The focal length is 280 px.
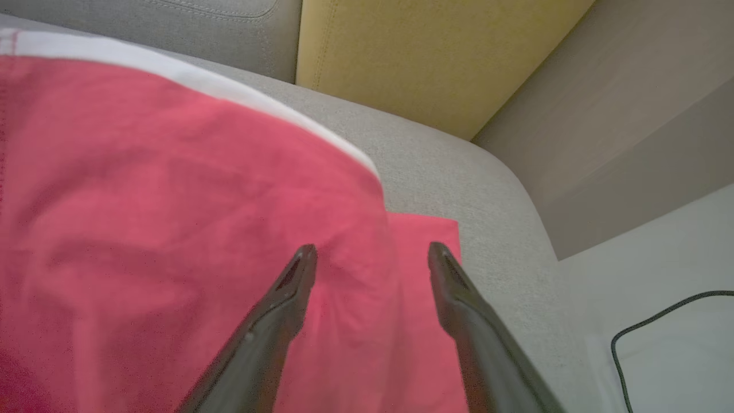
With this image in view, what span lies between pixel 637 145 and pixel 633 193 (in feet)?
0.388

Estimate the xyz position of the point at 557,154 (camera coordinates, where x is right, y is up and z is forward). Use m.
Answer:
(0.245, 0.097, 0.361)

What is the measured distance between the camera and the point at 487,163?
1.189 ft

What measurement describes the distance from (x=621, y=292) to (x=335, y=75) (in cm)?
60.0

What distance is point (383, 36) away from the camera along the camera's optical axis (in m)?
0.322

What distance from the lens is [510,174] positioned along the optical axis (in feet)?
1.225

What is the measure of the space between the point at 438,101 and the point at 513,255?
0.809 ft

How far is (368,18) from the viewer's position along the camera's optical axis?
0.306m

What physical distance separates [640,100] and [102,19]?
60.0cm

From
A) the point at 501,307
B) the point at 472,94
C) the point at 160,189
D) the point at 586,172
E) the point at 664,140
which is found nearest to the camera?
the point at 160,189

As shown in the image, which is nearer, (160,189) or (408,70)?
(160,189)

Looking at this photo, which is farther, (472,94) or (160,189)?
(472,94)

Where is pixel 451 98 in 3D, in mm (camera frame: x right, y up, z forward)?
(117, 185, 397)

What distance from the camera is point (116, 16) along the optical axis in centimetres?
31.1

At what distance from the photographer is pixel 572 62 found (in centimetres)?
34.1

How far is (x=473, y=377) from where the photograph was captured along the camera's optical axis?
0.068m

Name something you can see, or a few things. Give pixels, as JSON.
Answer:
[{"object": "dark cable", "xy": [667, 311]}, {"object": "red cloth", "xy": [171, 200]}]

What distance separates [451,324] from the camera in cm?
8.3
